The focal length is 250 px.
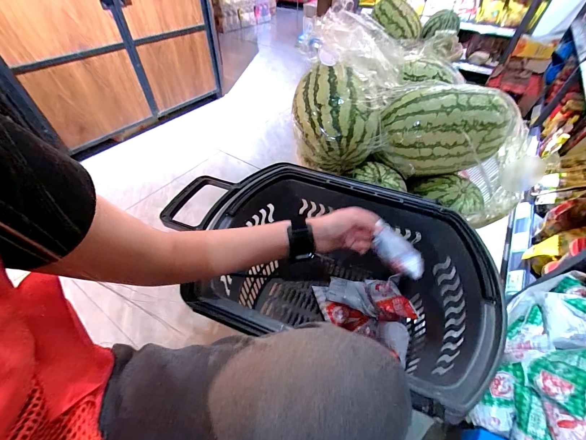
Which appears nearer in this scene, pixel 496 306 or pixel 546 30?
pixel 496 306

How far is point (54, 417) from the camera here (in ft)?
0.73

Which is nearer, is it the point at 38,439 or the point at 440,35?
the point at 38,439

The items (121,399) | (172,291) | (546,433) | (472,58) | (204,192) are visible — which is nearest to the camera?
(121,399)

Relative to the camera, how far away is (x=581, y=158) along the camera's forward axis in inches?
38.40

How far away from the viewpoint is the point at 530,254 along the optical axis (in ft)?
2.49

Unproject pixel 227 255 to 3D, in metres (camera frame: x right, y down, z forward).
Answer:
(-0.092, 0.050, 0.357)

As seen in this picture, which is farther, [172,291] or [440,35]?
[440,35]

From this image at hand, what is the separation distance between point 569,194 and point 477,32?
1709 mm

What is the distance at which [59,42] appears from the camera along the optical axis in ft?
3.00

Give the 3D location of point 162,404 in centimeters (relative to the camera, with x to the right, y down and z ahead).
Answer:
(-12.4, 17.5, 24.2)

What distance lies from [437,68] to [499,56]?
68.56 inches

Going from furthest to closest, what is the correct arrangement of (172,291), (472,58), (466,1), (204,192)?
(472,58) > (466,1) > (204,192) > (172,291)

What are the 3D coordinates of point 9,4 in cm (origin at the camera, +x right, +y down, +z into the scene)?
(-88.5, -67.4, 79.6)

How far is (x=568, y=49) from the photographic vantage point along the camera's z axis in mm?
1533

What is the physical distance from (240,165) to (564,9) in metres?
2.43

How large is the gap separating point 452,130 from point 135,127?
141.0 centimetres

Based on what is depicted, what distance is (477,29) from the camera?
1848mm

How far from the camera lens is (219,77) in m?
1.56

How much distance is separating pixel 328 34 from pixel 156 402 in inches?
29.02

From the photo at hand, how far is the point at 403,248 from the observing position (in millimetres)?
397

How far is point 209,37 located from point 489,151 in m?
1.48

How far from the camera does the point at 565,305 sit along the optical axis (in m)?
0.48
